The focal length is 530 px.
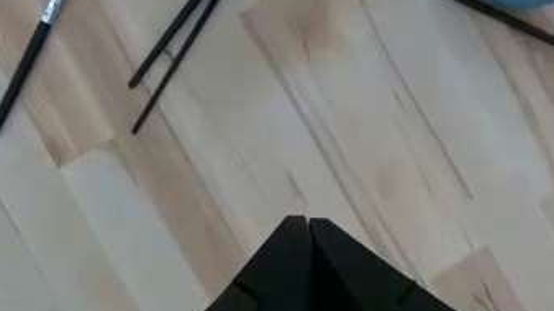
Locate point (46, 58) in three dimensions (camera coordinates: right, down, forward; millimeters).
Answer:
(-155, -65, 349)

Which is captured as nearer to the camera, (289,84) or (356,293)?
(356,293)

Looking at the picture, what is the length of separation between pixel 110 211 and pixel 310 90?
155mm

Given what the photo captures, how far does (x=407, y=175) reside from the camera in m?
0.35

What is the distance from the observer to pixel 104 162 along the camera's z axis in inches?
13.74

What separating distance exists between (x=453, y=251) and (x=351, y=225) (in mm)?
69

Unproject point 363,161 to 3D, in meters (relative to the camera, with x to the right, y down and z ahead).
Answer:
(0.056, 0.004, 0.354)

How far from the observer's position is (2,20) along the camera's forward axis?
1.144 ft

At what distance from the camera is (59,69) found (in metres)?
0.35

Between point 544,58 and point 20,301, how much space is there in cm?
38.5

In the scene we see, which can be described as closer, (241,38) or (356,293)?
(356,293)

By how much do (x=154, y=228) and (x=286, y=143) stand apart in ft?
0.34

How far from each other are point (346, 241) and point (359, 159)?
0.27 metres

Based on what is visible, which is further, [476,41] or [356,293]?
[476,41]

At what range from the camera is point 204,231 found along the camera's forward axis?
13.78 inches

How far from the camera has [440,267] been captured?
35.4 centimetres

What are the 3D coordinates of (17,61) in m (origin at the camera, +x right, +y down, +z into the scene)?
(-0.175, -0.063, 0.349)

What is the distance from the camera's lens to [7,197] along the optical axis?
0.35m

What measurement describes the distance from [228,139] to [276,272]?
0.907 feet

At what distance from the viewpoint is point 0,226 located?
0.35 metres

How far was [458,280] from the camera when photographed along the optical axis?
1.163 ft
